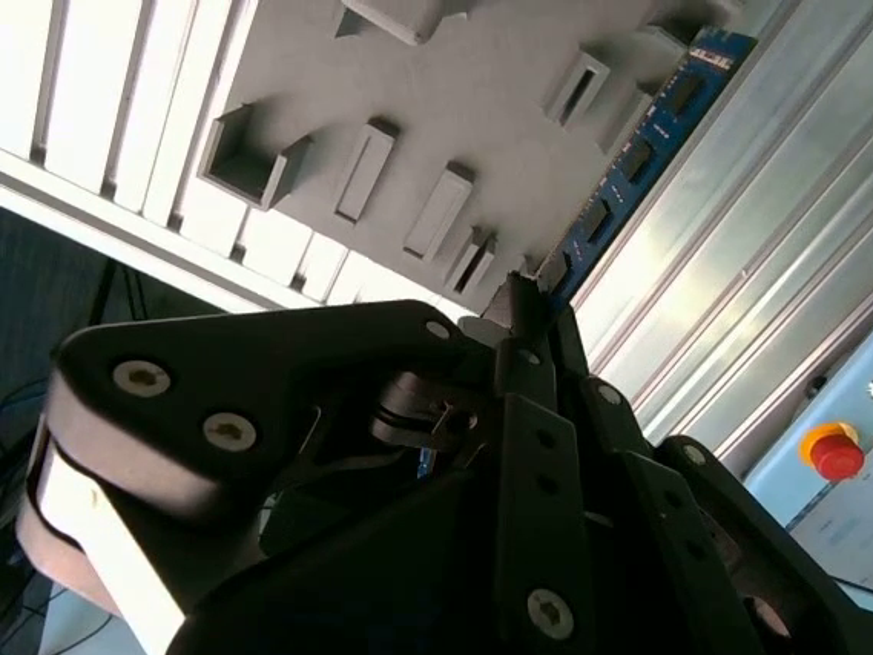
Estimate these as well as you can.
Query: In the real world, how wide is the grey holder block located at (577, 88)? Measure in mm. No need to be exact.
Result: about 18 mm
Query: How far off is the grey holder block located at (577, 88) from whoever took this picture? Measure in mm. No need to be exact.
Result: about 298 mm
